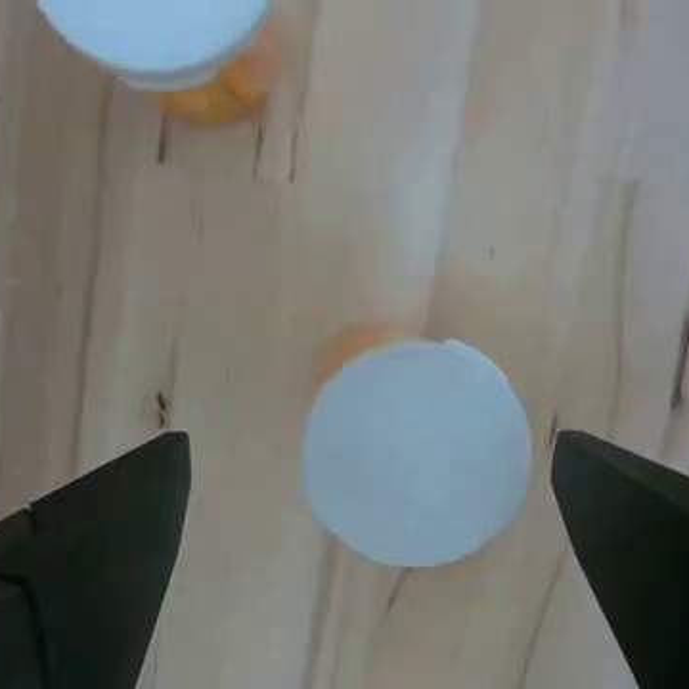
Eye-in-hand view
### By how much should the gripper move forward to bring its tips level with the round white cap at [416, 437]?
9 millimetres.

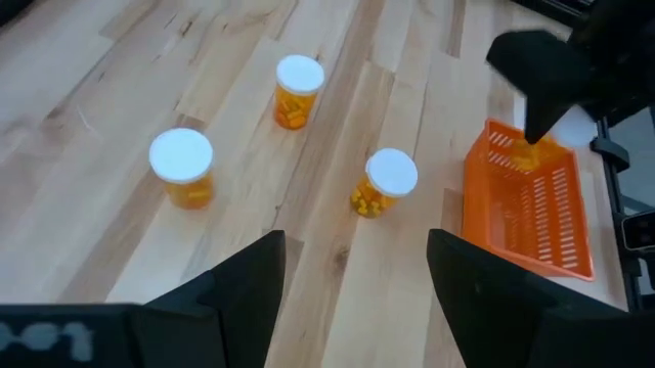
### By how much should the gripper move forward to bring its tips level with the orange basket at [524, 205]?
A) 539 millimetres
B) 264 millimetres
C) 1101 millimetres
B

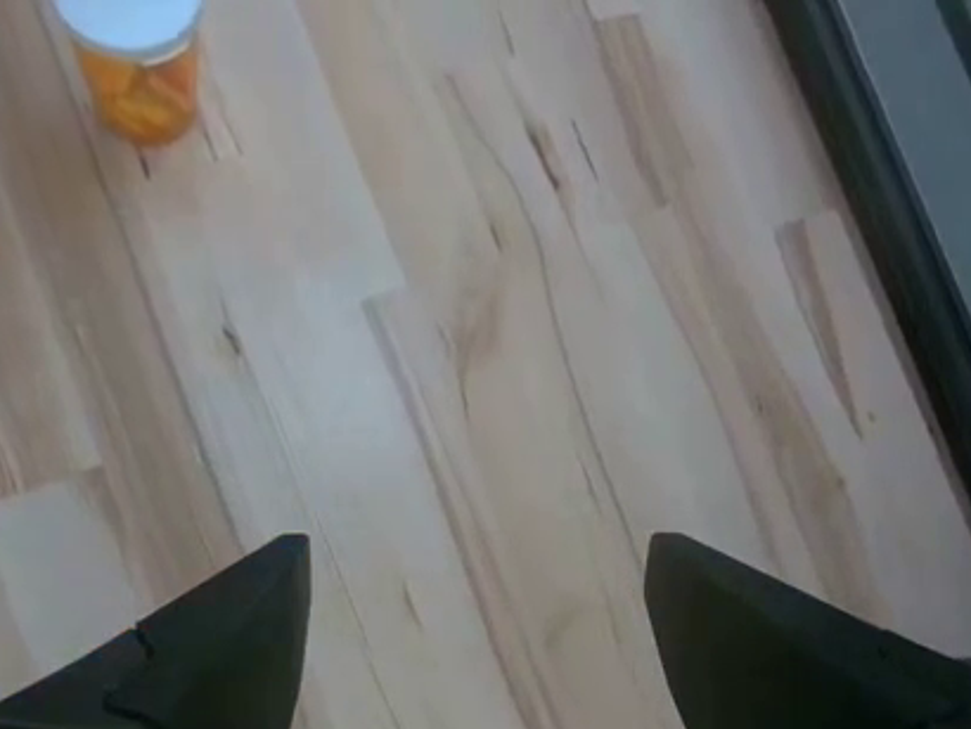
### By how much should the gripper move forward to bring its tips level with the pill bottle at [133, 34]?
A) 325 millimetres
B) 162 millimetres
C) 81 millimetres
B

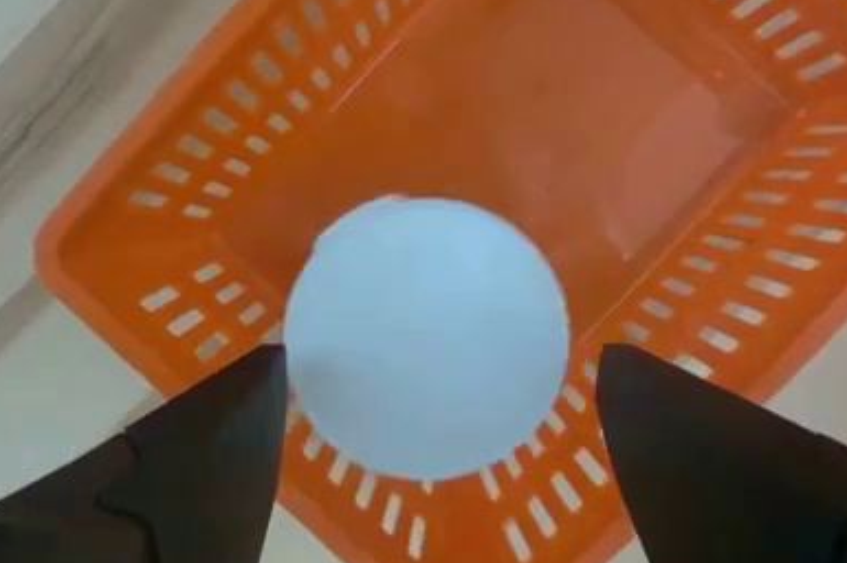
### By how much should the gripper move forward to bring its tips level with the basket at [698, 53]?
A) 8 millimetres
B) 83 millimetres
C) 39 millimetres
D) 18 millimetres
B

